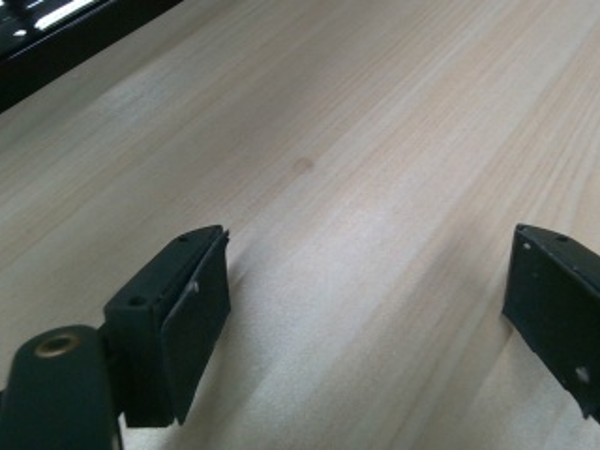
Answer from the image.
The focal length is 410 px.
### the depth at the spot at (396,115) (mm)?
133 mm, roughly.

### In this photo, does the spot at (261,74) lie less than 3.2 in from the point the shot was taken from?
no

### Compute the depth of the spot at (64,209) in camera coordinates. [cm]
Roughly 12.0 cm from the viewpoint.

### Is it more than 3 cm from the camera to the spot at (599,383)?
yes

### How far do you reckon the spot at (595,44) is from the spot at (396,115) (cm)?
~8.8 cm

